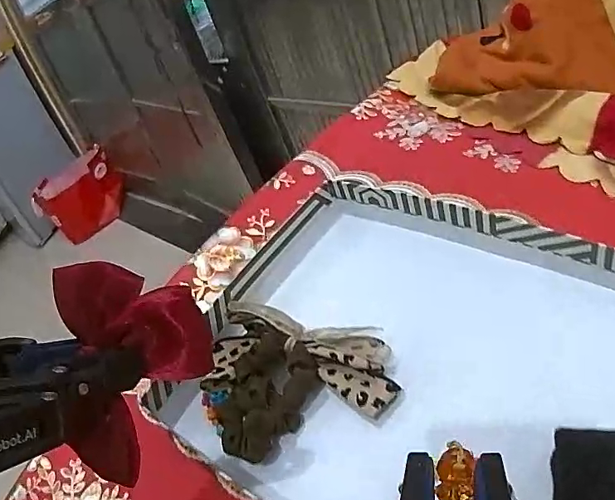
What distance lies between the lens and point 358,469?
270 mm

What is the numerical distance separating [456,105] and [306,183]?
17.5 centimetres

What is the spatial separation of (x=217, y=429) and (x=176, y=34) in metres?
1.072

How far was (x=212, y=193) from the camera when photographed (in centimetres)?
174.6

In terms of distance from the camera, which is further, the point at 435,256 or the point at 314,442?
the point at 435,256

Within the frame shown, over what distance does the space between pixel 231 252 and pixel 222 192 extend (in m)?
1.246

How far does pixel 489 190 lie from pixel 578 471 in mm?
257

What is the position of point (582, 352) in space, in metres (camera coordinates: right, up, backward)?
(0.161, -0.058, -0.266)

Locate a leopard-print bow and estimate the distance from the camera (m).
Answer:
[353,376], 0.301 m

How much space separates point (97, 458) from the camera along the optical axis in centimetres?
22.0

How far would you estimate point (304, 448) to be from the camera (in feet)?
0.961

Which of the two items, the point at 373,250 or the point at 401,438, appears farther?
the point at 373,250

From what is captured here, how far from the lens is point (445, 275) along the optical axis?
0.347m

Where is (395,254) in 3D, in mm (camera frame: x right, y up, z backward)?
(65, -3, -379)

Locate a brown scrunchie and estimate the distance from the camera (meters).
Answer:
[266,394], 0.301 meters

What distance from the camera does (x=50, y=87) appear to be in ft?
7.652

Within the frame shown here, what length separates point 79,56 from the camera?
186.2cm

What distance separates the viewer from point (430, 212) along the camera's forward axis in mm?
362

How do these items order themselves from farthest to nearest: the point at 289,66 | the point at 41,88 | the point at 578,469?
the point at 41,88 → the point at 289,66 → the point at 578,469
